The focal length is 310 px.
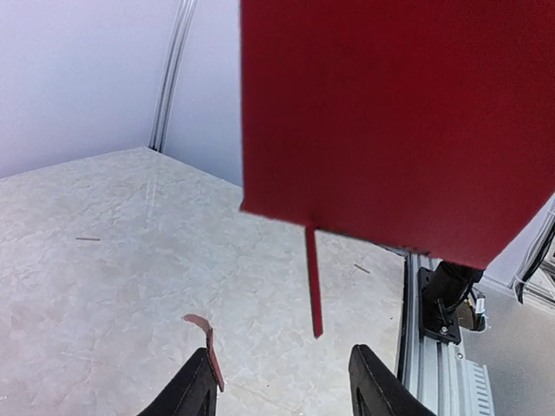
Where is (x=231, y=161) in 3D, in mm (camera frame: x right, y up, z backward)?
(-119, 120, -774)

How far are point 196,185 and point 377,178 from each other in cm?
60.0

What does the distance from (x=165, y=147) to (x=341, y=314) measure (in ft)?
2.319

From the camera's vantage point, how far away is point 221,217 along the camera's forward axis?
0.532 metres

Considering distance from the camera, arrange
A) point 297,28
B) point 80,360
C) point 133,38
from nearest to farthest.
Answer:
1. point 297,28
2. point 80,360
3. point 133,38

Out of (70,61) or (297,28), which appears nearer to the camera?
(297,28)

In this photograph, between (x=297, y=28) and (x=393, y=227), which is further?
(x=393, y=227)

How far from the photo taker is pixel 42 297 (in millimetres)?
250

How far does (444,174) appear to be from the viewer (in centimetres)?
6.2

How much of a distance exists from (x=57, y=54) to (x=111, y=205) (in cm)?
33.9

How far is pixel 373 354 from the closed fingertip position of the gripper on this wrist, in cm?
3.0

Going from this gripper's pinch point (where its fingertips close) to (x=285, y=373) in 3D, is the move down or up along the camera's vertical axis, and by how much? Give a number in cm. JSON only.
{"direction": "down", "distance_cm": 11.3}

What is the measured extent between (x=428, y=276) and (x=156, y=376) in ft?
1.583

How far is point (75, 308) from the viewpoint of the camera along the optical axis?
0.259 m

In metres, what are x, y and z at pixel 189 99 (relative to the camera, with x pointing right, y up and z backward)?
(-0.242, 0.297, -0.775)

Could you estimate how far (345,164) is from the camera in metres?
0.068

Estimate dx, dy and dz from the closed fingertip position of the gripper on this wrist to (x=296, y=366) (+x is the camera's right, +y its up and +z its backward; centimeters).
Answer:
(1.7, -11.1, -19.2)

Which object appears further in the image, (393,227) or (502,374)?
(502,374)

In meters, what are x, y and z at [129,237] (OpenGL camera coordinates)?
(-0.212, -0.042, -0.400)

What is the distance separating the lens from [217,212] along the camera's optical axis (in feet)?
1.790

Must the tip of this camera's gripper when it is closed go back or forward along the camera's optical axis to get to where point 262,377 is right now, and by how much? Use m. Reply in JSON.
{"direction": "forward", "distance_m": 0.169}

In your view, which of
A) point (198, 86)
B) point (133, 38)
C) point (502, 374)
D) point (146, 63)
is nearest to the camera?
point (502, 374)

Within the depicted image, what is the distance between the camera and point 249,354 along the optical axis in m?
0.285

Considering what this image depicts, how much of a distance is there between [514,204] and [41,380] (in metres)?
0.318

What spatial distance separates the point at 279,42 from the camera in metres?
0.052

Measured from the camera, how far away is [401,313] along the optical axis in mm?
417

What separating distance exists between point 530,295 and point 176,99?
3.543 feet
